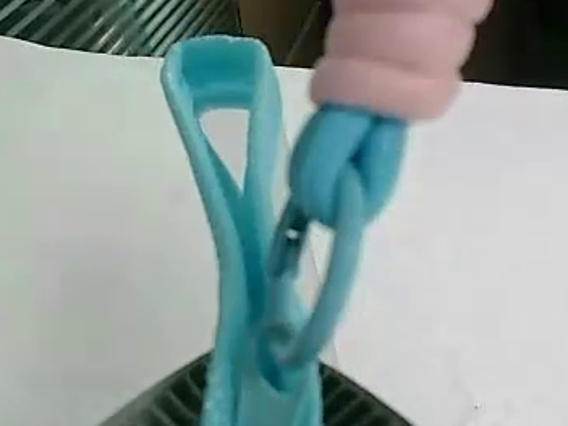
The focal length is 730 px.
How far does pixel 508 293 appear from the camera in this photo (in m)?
0.382

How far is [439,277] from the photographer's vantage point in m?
0.394

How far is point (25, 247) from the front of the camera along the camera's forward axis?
433mm

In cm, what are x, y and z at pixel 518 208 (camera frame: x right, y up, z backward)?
(13.9, 0.3, -43.2)

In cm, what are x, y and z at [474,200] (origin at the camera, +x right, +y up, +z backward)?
(11.5, 0.8, -43.9)

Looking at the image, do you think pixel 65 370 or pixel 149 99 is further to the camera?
pixel 149 99

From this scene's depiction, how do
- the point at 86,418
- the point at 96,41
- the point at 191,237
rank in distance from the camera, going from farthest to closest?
the point at 96,41, the point at 191,237, the point at 86,418

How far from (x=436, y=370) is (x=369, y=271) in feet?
0.236

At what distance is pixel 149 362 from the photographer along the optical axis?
0.362 metres

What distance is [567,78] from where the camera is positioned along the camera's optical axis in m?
1.117

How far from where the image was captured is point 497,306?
0.376 m

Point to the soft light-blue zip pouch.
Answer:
(241, 290)

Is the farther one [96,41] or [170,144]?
[96,41]

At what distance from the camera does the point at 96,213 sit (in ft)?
1.483

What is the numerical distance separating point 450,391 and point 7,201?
0.296m

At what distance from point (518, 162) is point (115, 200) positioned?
256 mm

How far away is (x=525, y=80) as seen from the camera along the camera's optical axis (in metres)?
1.170

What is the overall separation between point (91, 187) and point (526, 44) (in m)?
0.857
